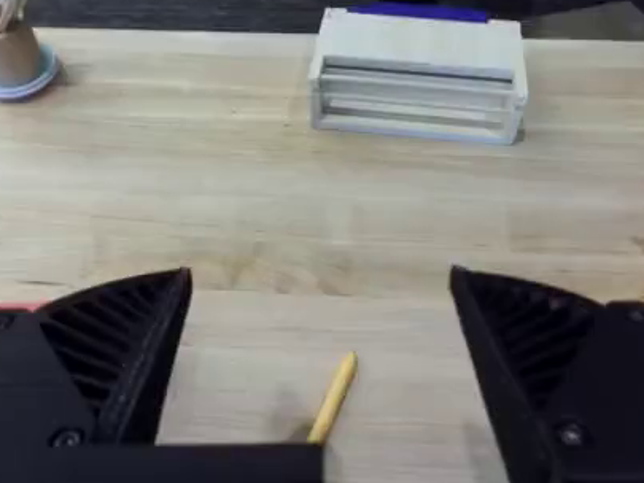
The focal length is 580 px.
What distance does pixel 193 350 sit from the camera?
0.41 m

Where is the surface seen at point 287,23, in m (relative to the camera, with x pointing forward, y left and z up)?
(1.729, 0.105, 0.657)

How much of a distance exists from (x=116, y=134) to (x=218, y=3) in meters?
1.41

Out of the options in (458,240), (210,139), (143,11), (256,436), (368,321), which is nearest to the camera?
(256,436)

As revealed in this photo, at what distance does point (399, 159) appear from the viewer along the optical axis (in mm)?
514

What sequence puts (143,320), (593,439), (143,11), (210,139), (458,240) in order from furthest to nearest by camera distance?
1. (143,11)
2. (210,139)
3. (458,240)
4. (143,320)
5. (593,439)

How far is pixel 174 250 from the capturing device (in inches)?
18.22

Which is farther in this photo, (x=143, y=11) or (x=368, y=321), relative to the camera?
(x=143, y=11)

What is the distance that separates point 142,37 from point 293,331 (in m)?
0.38

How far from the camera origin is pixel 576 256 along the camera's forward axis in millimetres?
457

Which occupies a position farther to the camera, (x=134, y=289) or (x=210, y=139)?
(x=210, y=139)

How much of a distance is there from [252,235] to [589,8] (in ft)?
5.47

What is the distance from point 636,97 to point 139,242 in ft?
1.57

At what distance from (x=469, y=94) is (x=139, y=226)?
30.6 cm

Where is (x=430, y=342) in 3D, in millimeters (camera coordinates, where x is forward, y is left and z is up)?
(418, -77, -72)

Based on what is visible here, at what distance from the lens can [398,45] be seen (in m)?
0.52

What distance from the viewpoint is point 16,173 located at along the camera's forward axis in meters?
0.51

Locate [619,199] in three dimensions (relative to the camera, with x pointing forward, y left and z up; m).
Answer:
(0.488, -0.248, 0.035)

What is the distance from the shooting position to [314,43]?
1.986 feet

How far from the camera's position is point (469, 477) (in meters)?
0.37

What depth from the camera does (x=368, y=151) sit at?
1.704 feet

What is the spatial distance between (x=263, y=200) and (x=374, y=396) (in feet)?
0.62
